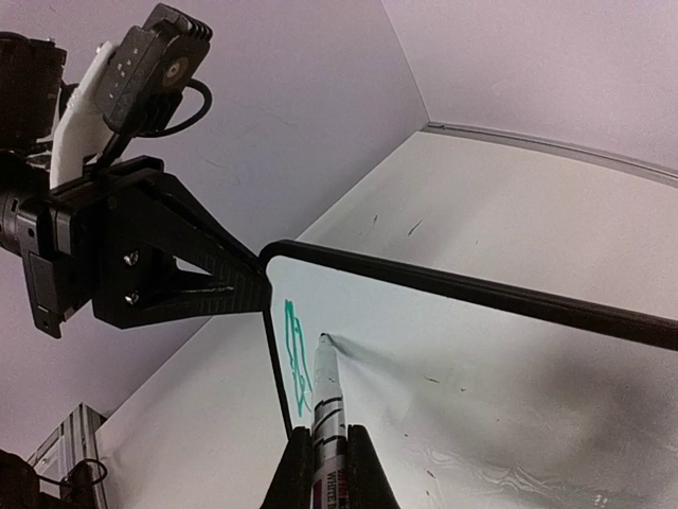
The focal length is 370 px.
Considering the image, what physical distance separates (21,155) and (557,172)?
0.501 m

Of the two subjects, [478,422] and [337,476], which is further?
[478,422]

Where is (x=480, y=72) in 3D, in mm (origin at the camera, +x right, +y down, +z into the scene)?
(215, -264, 451)

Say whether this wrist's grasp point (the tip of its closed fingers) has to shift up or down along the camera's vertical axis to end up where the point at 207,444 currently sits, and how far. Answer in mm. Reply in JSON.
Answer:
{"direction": "down", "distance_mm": 147}

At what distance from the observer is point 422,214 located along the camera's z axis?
436 millimetres

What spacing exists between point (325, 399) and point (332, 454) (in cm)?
2.3

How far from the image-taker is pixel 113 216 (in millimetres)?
133

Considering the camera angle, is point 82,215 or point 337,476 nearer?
point 337,476

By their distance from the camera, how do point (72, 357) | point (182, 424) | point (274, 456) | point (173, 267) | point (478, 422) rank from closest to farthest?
point (478, 422) → point (173, 267) → point (274, 456) → point (182, 424) → point (72, 357)

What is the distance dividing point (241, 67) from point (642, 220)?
49.3 cm

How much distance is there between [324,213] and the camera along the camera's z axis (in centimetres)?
55.7

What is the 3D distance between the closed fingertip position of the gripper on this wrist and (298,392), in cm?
8.0

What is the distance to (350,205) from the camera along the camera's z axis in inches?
20.42

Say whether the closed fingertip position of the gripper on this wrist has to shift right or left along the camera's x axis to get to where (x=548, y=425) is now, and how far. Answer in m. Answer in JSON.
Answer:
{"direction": "right", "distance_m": 0.059}

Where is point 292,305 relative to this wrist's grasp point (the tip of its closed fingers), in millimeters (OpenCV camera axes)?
(-18, -30, 57)

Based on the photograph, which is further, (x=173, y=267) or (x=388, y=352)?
(x=173, y=267)

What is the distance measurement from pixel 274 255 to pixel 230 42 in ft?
1.227

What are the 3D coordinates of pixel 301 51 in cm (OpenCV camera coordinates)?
(-4.1, -28.0, 44.8)

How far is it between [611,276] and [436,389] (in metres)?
0.264

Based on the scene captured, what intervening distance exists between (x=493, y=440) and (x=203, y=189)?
430mm

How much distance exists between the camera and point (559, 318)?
7.4cm

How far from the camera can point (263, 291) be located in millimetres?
158

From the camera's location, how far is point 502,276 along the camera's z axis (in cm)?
32.1

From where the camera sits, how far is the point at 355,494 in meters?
0.063

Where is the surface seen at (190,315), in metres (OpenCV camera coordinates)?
(-0.065, 0.028, 0.159)

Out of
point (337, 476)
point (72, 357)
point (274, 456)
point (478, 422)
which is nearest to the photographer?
point (337, 476)

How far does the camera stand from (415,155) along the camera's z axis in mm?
533
